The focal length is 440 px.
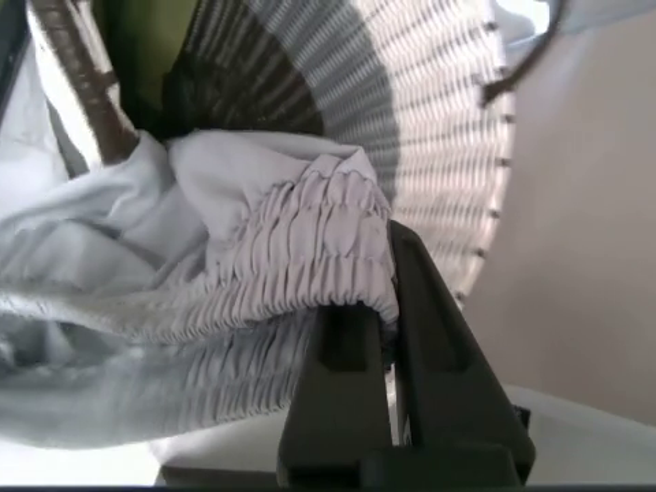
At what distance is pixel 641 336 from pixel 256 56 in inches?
31.03

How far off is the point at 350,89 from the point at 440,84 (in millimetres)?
150

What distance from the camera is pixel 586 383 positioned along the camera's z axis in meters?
0.795

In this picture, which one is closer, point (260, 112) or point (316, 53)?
point (316, 53)

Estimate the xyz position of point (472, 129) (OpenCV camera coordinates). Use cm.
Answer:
(13.5, -10.9, 40.6)

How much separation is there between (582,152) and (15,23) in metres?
0.984

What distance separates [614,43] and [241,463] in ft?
3.610

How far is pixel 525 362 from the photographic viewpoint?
885mm

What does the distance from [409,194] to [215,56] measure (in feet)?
1.241

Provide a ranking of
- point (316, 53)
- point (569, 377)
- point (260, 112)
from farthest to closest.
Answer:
point (569, 377), point (260, 112), point (316, 53)

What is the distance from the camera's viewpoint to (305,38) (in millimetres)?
562

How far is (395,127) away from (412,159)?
0.045 metres

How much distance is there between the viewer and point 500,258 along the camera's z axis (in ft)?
3.165

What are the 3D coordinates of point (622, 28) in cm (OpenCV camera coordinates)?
(61.9, -45.8, 89.8)

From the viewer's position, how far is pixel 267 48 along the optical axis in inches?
24.33

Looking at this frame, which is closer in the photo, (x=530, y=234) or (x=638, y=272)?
(x=638, y=272)

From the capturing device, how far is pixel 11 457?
0.571m

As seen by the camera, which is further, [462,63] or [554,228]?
[554,228]

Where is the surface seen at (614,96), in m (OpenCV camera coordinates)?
(0.586, -0.306, 0.877)

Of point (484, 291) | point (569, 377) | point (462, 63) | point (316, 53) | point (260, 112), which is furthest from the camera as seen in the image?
point (484, 291)

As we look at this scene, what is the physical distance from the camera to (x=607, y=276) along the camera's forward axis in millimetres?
808

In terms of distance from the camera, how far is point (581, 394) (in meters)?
0.797

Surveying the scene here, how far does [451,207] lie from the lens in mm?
417
